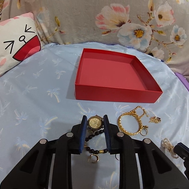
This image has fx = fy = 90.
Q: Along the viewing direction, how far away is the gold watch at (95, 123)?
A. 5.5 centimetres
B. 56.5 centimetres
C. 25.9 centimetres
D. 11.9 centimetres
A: D
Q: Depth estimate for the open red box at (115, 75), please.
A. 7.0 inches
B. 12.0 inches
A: B
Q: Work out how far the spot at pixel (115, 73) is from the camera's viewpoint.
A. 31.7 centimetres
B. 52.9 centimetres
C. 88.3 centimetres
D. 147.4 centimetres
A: A
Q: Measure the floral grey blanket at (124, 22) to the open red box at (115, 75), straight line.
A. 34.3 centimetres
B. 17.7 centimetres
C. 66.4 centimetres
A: A
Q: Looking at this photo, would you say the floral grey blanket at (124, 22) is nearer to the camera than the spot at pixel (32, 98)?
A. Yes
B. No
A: B
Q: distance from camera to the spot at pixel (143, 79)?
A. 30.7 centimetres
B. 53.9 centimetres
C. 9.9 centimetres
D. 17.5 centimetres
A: A
